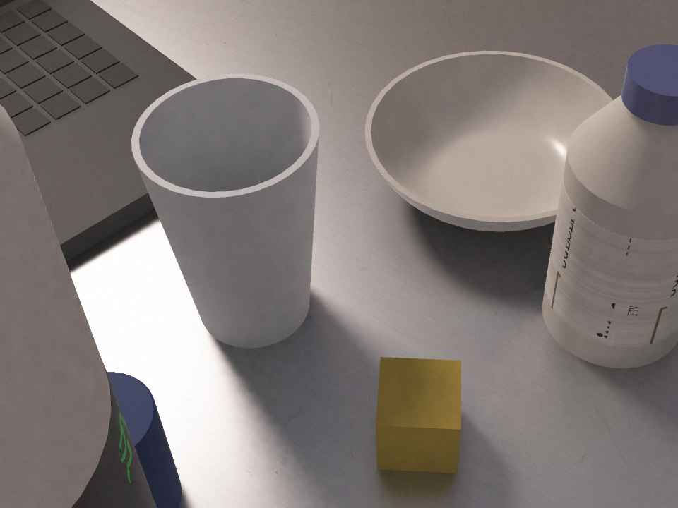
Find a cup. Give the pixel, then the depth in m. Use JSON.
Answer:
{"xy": [244, 229], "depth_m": 0.382}

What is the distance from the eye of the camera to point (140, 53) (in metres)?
0.58

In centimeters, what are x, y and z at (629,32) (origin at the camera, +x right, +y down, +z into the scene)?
(17.2, -13.2, 59.6)

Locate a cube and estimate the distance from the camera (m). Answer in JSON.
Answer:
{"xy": [419, 415], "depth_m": 0.384}

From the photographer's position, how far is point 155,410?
0.36 metres

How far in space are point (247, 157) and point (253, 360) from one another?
0.09 metres

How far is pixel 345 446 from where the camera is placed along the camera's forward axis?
414 millimetres

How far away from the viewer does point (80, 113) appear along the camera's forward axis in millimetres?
549

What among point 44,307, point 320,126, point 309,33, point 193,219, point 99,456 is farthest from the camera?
point 309,33

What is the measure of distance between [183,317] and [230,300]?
5.2cm

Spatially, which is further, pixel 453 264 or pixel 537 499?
pixel 453 264

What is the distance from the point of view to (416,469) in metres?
0.40

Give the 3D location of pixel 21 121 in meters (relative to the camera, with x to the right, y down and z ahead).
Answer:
(-0.172, -0.072, 0.546)

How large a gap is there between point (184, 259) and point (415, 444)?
119mm

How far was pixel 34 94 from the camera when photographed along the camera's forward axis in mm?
561

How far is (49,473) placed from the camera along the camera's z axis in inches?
8.46

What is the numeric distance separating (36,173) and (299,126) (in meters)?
0.18

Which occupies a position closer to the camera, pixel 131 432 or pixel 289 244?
pixel 131 432

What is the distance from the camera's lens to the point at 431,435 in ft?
1.26
